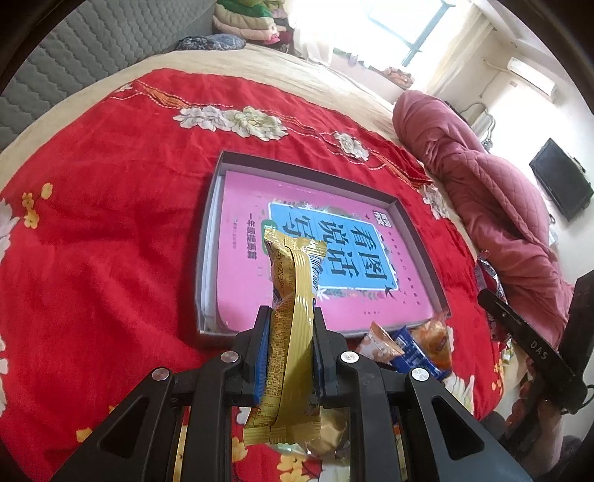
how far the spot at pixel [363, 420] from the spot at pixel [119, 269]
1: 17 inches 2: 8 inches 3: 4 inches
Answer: 2: 8 inches
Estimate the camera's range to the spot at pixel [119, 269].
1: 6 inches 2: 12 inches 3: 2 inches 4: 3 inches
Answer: 1: 6 inches
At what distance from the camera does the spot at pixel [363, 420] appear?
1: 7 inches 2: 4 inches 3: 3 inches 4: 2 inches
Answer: 4: 2 inches
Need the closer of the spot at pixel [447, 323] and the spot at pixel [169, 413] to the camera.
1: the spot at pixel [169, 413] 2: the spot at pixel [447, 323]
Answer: 1: the spot at pixel [169, 413]
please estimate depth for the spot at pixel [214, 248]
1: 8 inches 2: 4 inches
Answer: 1: 8 inches
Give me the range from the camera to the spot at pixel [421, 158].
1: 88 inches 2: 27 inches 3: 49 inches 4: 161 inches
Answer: 2: 27 inches
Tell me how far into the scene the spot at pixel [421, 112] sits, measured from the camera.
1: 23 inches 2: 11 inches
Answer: 1: 23 inches
